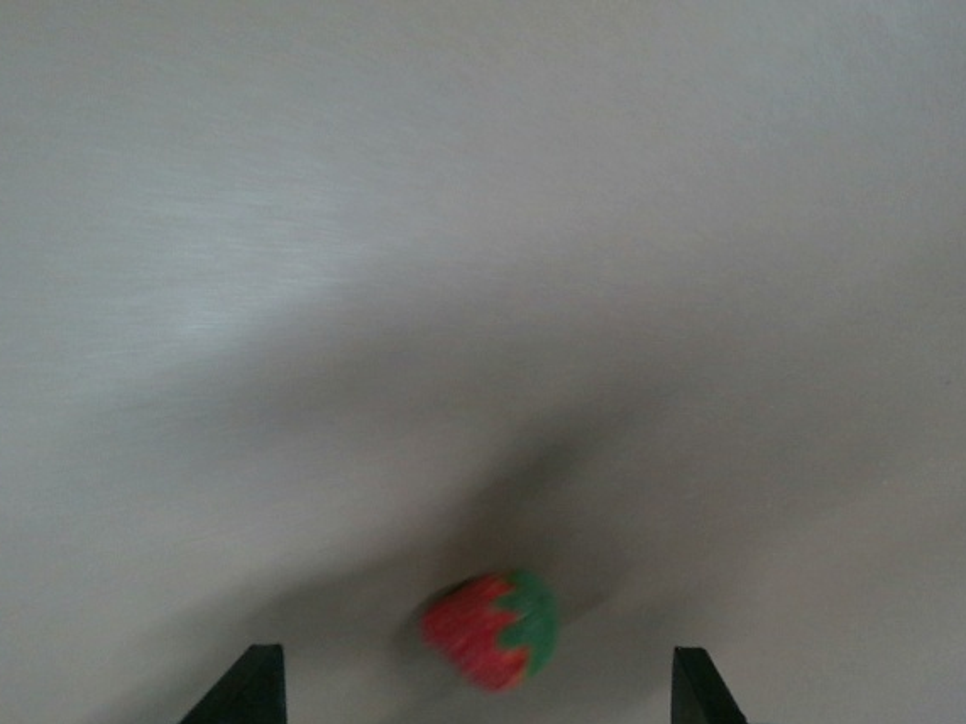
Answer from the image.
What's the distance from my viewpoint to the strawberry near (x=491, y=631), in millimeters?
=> 171
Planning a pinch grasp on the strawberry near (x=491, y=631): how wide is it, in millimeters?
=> 33
